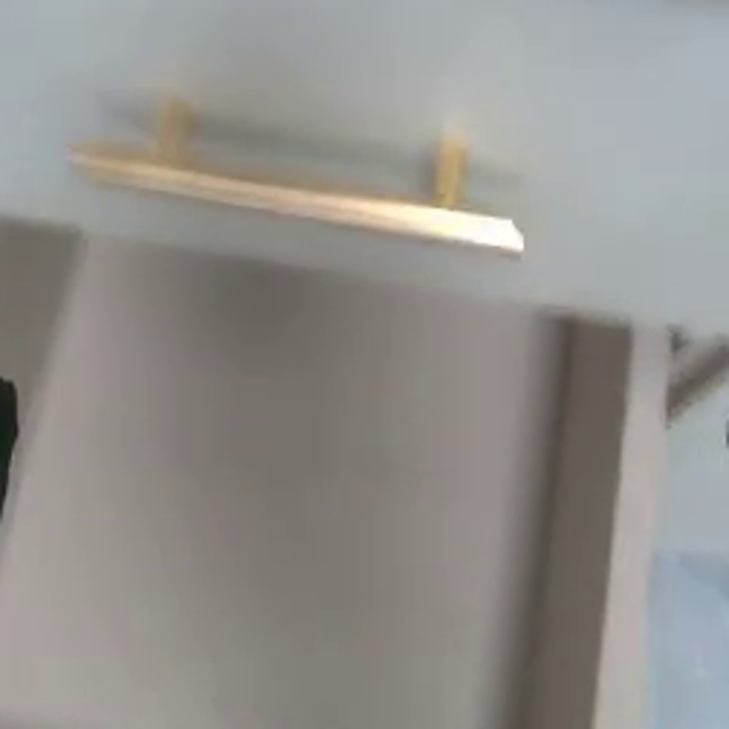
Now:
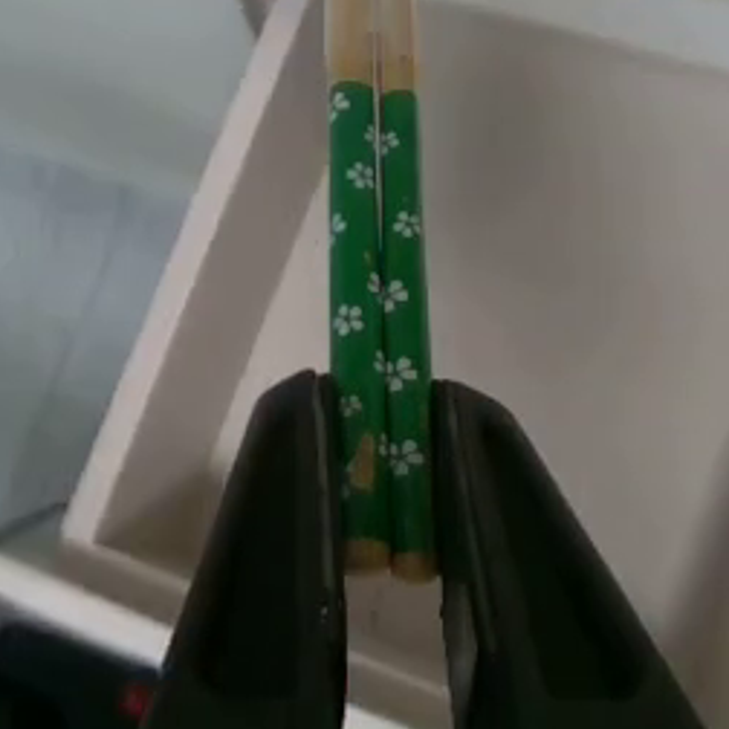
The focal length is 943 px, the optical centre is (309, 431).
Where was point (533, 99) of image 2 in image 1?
[249, 299]
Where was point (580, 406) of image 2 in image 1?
[343, 608]
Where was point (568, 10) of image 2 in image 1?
[254, 241]
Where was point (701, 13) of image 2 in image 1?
[383, 239]
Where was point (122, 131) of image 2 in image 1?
out of view
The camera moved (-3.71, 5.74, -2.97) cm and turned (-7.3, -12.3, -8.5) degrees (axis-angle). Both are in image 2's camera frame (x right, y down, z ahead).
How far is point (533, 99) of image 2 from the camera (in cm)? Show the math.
Same point in image 1: (249, 299)
Lens distortion: small
Without the rotation = (249, 299) rotated by (7.3, 12.3, 8.5) degrees = (484, 179)
Shift in y = 179 - 99 = 80 px
Pixels from centre = 179 - 431 = -252 px
Depth = (focal length * move down - pixels from centre * move ahead) / shift = (943 * 5.74 - (-252) * (-2.97)) / 80 = (5412.82 - 748.44) / 80 = 4664.38 / 80 = 58.3 cm
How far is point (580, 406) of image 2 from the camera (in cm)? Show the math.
Same point in image 1: (343, 608)
Lens distortion: small
Without the rotation = (343, 608) rotated by (7.3, 12.3, 8.5) degrees = (529, 507)
Shift in y = 507 - 406 = 101 px
Pixels from centre = 507 - 431 = 76 px
Depth = (focal length * move down - pixels from centre * move ahead) / shift = (943 * 5.74 - 76 * (-2.97)) / 101 = (5412.82 - (-225.72)) / 101 = 5638.54 / 101 = 55.8 cm
